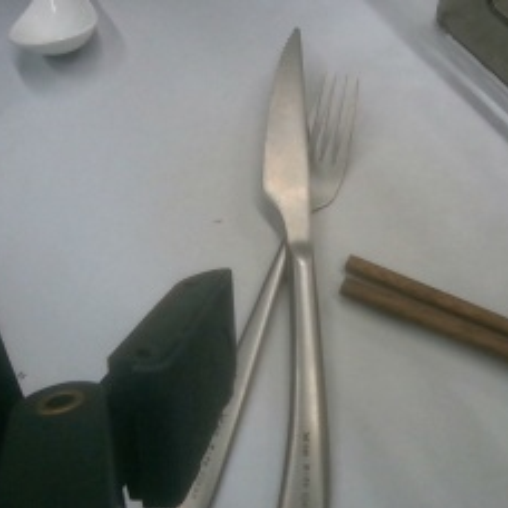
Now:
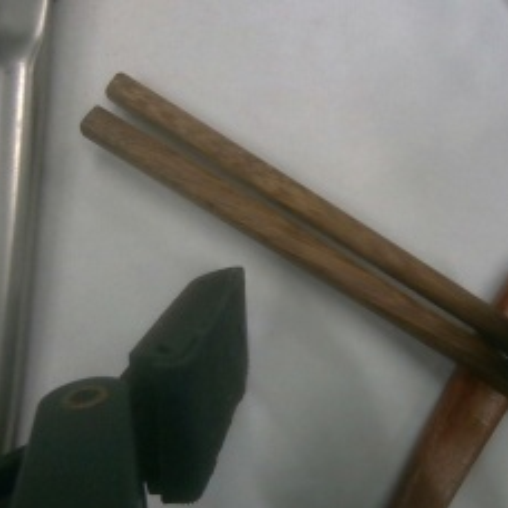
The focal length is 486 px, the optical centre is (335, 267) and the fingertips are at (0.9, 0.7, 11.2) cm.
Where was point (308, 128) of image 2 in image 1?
[455, 269]
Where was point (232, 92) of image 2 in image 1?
[409, 256]
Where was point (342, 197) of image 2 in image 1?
[488, 303]
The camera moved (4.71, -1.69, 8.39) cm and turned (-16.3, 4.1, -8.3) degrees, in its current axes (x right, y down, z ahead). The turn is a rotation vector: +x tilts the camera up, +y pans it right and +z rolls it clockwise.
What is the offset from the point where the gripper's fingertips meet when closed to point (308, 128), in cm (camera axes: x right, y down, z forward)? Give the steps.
Match in image 1: (455, 269)
Lens distortion: small
Without the rotation = (455, 269) rotated by (16.3, -4.1, 8.3) degrees = (431, 144)
Disparity in x = 431 − 308 = 123 px
Pixels from centre = 431 − 335 = 96 px
Depth = (focal length × move right − pixels from centre × move ahead) / disparity = (486 × 4.71 − 96 × 8.39) / 123 = (2289.06 − 805.44) / 123 = 1483.62 / 123 = 12.1 cm
Right of the camera = (x − centre x) × depth / focal length = (308 − 335) × 12.1 / 486 = -0.7 cm
Down from the camera = (y − centre y) × depth / focal length = (128 − 267) × 12.1 / 486 = -3.5 cm
Offset = (right, down, depth) − fingertips = (-0.7, -3.5, 12.1) − (0.9, 0.7, 11.2) = (-1.6, -4.2, 0.9) cm
Would closing now pinch that exact spot? no
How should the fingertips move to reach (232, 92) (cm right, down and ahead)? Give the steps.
Match in image 1: (409, 256)
Lens distortion: small
Without the rotation = (409, 256) rotated by (16.3, -4.1, 8.3) degrees = (387, 123)
Disparity in x = 387 − 232 = 155 px
Pixels from centre = 387 − 335 = 52 px
Depth = (focal length × move right − pixels from centre × move ahead) / disparity = (486 × 4.71 − 52 × 8.39) / 155 = (2289.06 − 436.28) / 155 = 1852.78 / 155 = 12.0 cm
Right of the camera = (x − centre x) × depth / focal length = (232 − 335) × 12.0 / 486 = -2.5 cm
Down from the camera = (y − centre y) × depth / focal length = (92 − 267) × 12.0 / 486 = -4.3 cm
Offset = (right, down, depth) − fingertips = (-2.5, -4.3, 12.0) − (0.9, 0.7, 11.2) = (-3.4, -5.0, 0.8) cm
Would closing now pinch that exact spot? no
